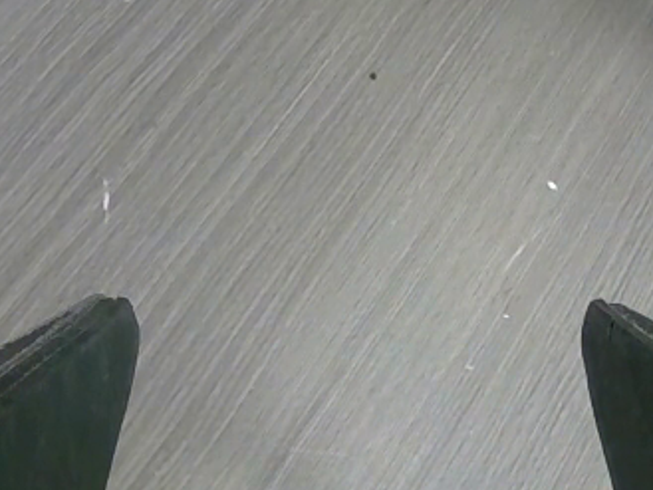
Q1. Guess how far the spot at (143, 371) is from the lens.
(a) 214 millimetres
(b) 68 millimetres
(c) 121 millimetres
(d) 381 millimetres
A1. (d) 381 millimetres

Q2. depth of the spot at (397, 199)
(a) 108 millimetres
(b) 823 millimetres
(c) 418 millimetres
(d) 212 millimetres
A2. (c) 418 millimetres

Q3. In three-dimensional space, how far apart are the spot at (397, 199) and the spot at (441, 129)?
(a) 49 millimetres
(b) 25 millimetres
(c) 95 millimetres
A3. (a) 49 millimetres

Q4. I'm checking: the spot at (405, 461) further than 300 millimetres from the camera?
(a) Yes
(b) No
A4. (a) Yes

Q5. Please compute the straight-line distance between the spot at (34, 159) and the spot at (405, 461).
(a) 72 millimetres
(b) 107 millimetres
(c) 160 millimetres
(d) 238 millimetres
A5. (d) 238 millimetres

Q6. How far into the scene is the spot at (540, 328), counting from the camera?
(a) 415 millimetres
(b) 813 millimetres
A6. (a) 415 millimetres

